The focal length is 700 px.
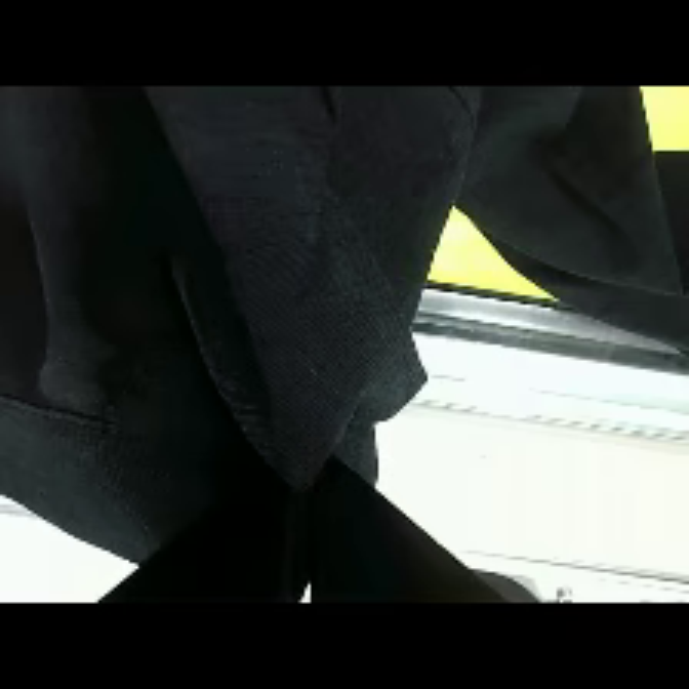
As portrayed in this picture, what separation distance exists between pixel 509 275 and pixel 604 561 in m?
0.193

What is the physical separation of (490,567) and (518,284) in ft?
0.594

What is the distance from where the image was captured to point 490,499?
39.8 centimetres

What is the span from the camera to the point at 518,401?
0.365m

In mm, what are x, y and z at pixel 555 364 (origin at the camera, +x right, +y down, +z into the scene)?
(128, -9, 352)

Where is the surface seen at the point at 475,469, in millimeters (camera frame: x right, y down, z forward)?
(97, 48, 388)

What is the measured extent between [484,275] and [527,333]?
0.039m

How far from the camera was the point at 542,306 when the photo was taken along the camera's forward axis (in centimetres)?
34.1

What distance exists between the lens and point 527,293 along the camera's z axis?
1.104ft

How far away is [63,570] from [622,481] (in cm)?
33.5

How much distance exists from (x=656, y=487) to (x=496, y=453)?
90 mm

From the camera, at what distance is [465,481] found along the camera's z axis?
15.46 inches

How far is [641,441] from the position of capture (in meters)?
0.373

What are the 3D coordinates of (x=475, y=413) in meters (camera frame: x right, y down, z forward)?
(0.093, 0.017, 0.372)

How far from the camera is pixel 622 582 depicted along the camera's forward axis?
16.50 inches

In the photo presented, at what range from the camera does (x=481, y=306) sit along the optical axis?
0.340 m

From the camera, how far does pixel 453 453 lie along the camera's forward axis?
1.262 ft
